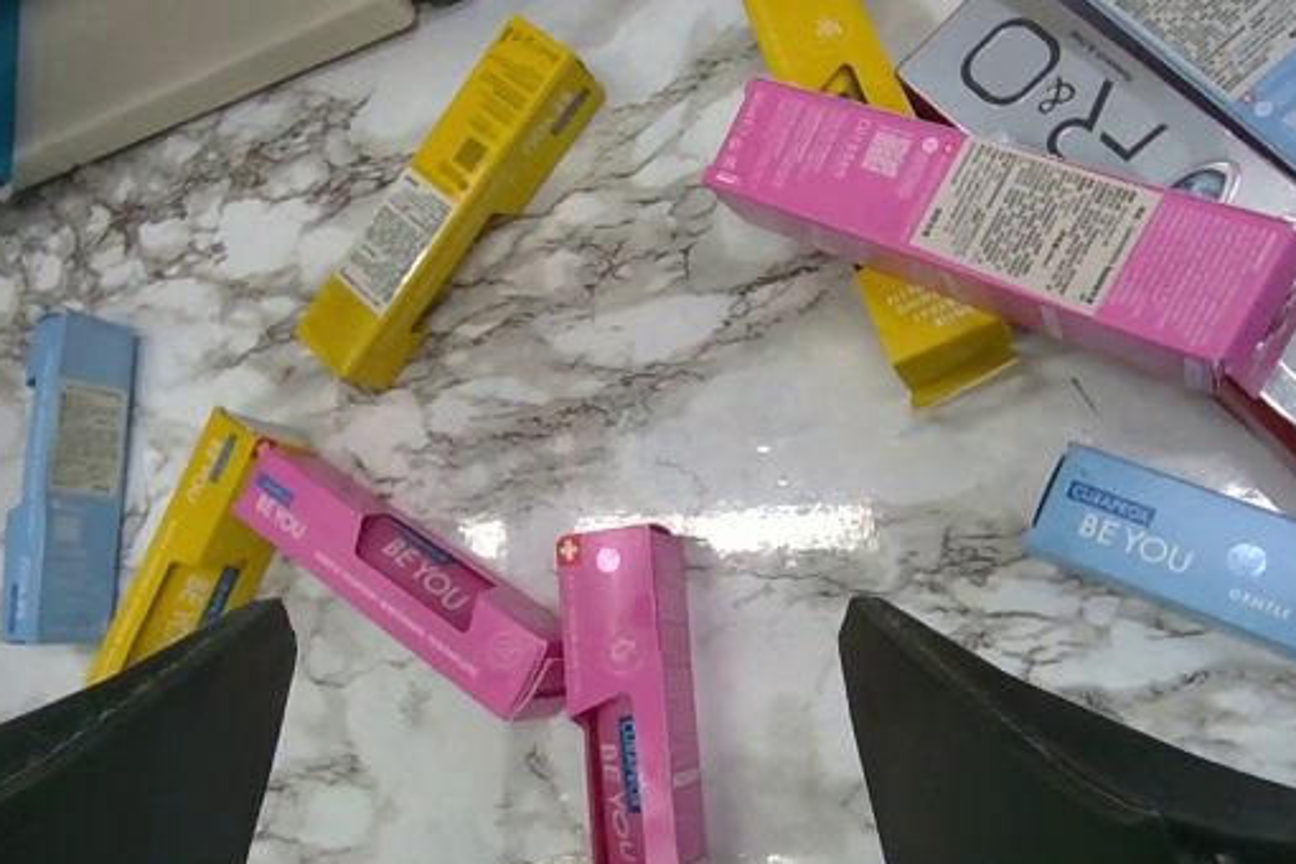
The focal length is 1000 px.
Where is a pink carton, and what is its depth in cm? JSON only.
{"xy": [1185, 285], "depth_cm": 24.3}
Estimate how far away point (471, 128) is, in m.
0.39
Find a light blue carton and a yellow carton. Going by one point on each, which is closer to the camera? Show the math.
Light blue carton: at (1231, 562), depth ≈ 26.0 cm
Yellow carton: at (524, 105), depth ≈ 38.5 cm
Comparison: 26.0 < 38.5
Closer to the camera: light blue carton
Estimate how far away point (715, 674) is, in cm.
35.5
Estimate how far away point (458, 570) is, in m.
0.39
